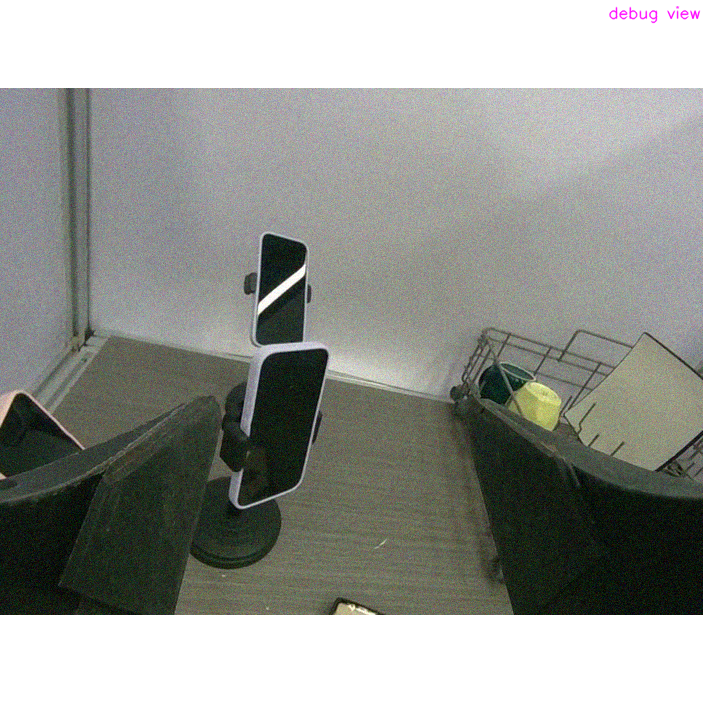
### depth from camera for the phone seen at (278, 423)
Looks like 356 mm.

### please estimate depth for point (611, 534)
Roughly 72 mm from the viewpoint.

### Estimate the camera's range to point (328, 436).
I'd say 657 mm.

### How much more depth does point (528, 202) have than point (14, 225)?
Roughly 185 mm farther from the camera.

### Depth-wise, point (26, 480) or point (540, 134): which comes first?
It looks like point (26, 480) is nearer.

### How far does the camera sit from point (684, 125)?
About 639 mm.

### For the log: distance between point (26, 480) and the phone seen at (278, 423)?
Roughly 282 mm.

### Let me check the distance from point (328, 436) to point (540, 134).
Roughly 549 mm in a straight line.

